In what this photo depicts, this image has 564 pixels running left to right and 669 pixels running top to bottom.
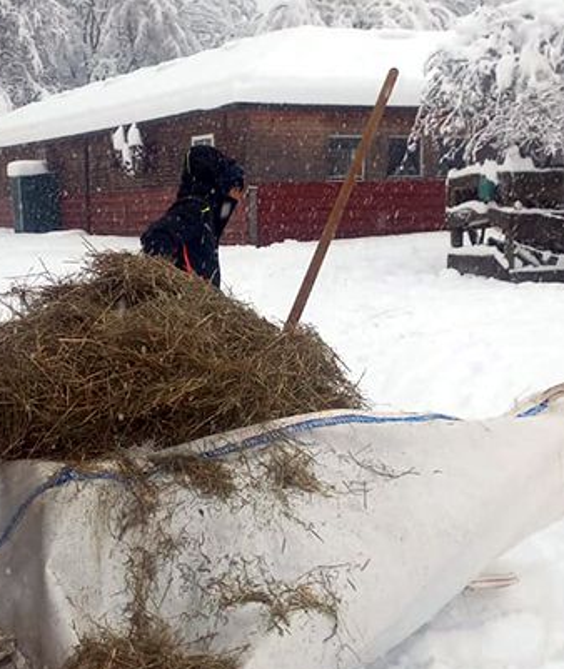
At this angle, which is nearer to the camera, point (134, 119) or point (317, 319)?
point (317, 319)

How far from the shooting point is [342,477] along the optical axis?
116 inches

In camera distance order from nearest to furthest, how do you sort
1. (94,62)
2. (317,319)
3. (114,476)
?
(114,476)
(317,319)
(94,62)

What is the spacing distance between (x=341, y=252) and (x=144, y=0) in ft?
87.3

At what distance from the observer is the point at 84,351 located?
9.70 feet

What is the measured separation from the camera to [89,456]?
282 centimetres

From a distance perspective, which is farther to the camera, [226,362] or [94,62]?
[94,62]

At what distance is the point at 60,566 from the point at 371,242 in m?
14.4

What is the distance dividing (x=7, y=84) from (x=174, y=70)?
49.6 ft

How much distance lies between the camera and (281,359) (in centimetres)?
320

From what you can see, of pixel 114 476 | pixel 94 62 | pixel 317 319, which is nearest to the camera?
pixel 114 476

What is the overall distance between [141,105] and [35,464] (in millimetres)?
17993

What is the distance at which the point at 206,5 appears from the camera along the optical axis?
43.2m

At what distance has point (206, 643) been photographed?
2728 millimetres

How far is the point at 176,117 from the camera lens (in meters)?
19.7

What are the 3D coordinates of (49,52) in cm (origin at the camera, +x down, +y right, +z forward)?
(-975, -806, 3776)

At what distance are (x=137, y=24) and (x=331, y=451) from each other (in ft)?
124

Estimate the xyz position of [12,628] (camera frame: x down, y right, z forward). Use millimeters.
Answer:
(751, -688, 2745)

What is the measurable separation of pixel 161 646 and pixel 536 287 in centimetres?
923

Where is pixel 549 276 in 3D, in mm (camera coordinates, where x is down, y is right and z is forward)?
(-634, 2926, 11784)

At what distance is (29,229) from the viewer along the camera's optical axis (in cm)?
2413

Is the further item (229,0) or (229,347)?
(229,0)

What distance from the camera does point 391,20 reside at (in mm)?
37234
